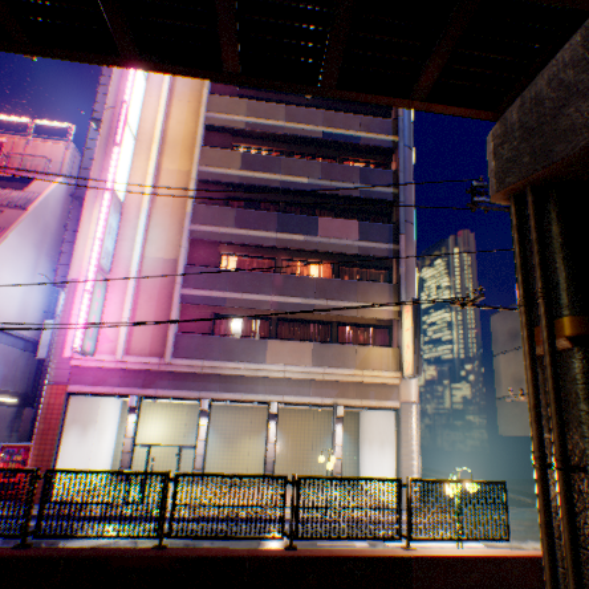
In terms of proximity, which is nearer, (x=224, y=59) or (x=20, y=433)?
(x=224, y=59)

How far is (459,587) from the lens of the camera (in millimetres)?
7452

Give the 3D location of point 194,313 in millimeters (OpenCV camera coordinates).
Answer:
(-4671, 923, 20361)

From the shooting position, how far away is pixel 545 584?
616cm

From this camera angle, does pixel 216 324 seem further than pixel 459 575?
Yes

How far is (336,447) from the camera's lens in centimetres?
1804

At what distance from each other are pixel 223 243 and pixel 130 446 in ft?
33.1

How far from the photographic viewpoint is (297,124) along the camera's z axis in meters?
22.4

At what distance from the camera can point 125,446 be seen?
17.5 meters

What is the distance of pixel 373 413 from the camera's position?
74.5 feet

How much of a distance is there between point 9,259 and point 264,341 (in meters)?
13.3

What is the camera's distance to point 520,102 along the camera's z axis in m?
7.59

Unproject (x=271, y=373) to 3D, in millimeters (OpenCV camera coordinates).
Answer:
(-978, 3465, 18604)

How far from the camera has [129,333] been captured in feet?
61.5

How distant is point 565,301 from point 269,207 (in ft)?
57.9

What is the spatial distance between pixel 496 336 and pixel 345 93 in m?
26.1

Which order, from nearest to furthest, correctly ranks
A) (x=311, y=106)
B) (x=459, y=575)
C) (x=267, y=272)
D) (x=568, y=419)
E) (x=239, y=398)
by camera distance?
1. (x=568, y=419)
2. (x=459, y=575)
3. (x=239, y=398)
4. (x=267, y=272)
5. (x=311, y=106)

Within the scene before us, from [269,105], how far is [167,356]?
13845 millimetres

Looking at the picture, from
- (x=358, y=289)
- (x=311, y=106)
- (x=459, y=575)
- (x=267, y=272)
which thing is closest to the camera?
(x=459, y=575)

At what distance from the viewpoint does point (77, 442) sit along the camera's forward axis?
19.2 meters

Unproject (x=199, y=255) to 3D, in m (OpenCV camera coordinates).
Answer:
(-4.60, -1.90, 21.24)

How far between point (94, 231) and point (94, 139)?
6207 mm

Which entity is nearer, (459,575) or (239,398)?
(459,575)
